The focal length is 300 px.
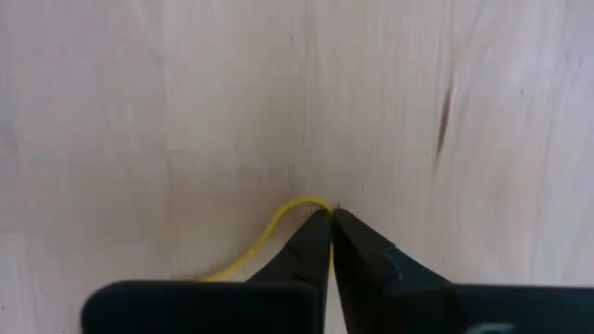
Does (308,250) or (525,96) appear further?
(525,96)

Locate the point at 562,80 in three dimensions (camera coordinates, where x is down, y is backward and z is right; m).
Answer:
(-0.028, -0.094, 0.083)

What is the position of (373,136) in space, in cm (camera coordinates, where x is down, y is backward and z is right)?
(-1.0, -9.2, 2.3)

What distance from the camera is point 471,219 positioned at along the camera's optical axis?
0.100 m

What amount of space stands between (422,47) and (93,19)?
93 mm

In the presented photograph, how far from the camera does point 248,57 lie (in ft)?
0.281

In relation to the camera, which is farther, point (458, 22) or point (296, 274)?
point (458, 22)

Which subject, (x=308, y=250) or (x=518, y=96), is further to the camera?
(x=518, y=96)

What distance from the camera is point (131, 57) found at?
0.274 feet

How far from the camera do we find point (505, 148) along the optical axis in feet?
0.316

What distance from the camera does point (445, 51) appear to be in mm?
90

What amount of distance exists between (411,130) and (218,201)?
0.063 metres

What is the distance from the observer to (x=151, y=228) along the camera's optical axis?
9.2 cm

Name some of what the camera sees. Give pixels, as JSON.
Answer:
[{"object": "yellow rubber band", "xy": [304, 199]}]

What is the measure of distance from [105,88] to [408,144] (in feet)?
0.298

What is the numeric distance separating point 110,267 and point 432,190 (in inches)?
4.12

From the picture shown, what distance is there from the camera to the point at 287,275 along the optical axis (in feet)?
0.199

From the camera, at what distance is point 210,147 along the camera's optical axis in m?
0.089
